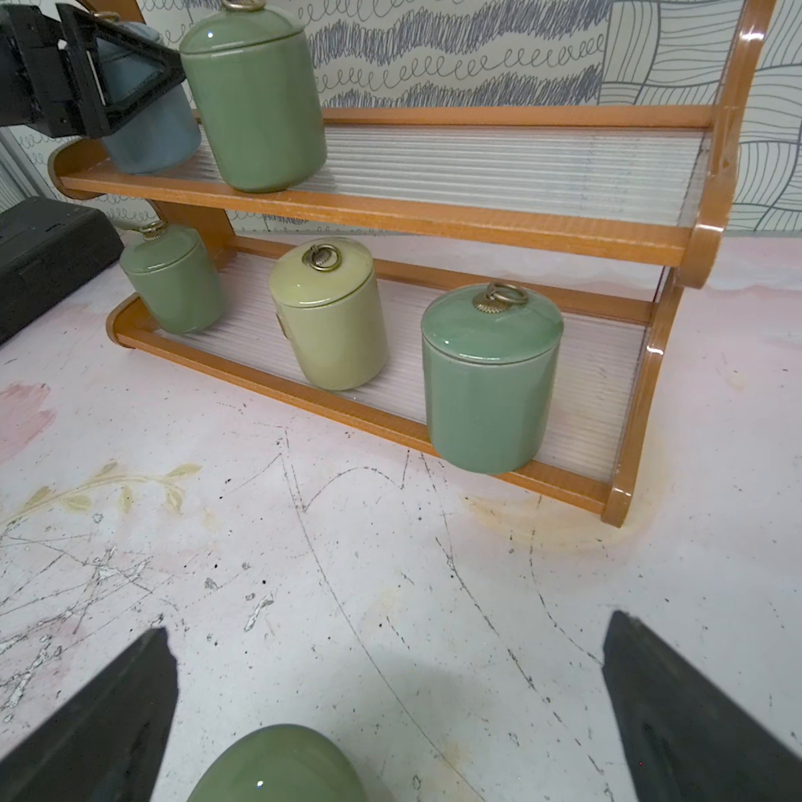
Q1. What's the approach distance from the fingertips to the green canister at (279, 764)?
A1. 2.7 centimetres

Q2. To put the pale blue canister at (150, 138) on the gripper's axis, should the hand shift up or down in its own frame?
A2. up

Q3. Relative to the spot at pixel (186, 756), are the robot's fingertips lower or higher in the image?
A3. higher

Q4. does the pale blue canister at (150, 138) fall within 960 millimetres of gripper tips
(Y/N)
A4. Y

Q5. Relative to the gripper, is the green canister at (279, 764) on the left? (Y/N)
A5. Y

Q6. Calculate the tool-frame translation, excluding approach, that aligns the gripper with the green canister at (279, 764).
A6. left by 4.0 centimetres, down by 9.8 centimetres

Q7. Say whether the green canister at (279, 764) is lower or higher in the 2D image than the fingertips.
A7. lower

